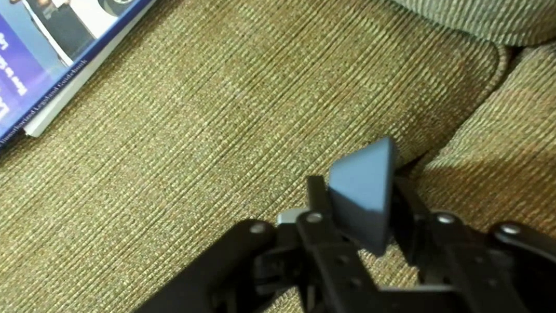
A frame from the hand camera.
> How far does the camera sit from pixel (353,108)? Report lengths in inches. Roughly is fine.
9 inches.
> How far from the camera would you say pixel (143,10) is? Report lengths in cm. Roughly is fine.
25 centimetres.
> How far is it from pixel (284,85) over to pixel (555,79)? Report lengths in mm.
162 millimetres.
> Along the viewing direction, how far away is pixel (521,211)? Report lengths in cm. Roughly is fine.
21 centimetres.
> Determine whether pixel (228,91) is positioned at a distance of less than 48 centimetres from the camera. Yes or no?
Yes.
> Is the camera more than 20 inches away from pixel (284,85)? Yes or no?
No.
